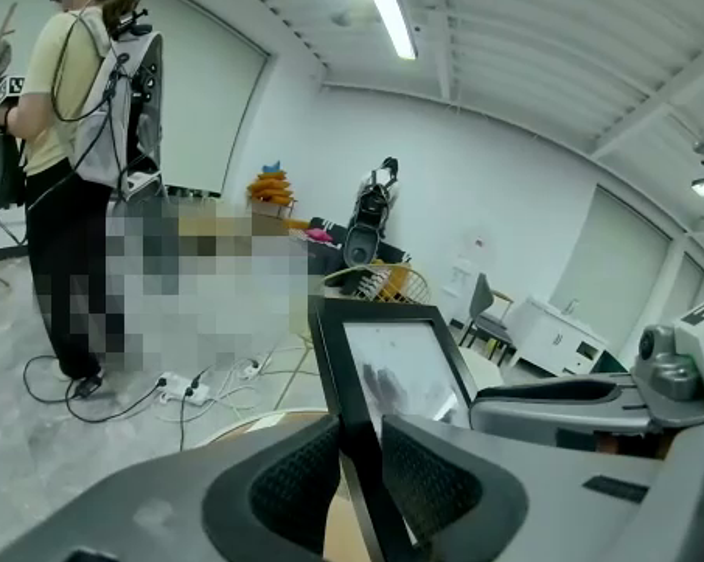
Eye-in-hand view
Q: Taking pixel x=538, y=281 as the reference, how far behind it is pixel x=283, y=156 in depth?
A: Estimated 0.67 m.
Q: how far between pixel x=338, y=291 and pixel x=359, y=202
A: 0.96 m
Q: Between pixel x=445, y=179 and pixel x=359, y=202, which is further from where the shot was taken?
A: Pixel x=445, y=179 is further.
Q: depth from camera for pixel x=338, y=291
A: Close to 2.57 m.
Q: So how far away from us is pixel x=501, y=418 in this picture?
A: I'd say 0.11 m.
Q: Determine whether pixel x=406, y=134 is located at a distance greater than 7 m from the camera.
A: no
